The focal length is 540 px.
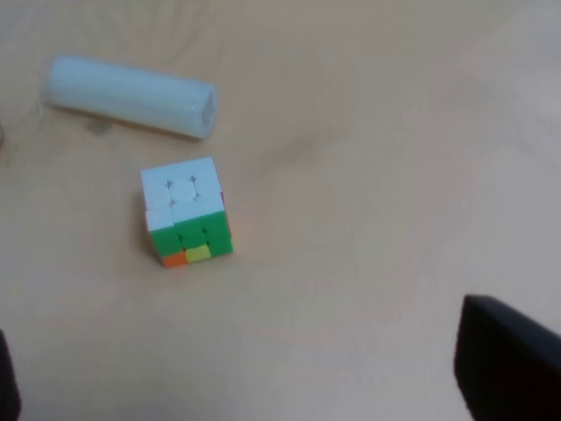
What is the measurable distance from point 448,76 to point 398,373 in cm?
29.1

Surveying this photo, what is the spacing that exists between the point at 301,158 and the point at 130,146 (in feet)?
0.51

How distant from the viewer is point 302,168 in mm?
459

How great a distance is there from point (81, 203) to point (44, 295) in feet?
0.27

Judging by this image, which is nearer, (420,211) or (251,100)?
(420,211)

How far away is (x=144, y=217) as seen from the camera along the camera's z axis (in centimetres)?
44.0

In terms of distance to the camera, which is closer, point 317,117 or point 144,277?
point 144,277

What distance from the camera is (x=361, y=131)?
47.8cm

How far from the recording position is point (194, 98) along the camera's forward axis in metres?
0.45

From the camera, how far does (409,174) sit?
1.471ft

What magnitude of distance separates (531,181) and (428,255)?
11.2 cm

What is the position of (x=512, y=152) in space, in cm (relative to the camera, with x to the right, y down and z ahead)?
(19.0, -5.8, 45.4)

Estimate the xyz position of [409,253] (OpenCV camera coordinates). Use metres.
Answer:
(0.094, 0.023, 0.408)

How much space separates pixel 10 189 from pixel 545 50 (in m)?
0.51

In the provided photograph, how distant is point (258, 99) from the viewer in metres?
0.51

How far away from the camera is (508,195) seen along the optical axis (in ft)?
1.41

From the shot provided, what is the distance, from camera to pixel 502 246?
0.41 m

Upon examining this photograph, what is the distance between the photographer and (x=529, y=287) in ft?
1.27

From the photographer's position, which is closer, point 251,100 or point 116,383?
point 116,383

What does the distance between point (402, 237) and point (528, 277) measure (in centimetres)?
9.2

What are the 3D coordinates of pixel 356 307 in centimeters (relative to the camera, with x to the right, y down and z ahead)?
(5.1, 6.1, 38.6)
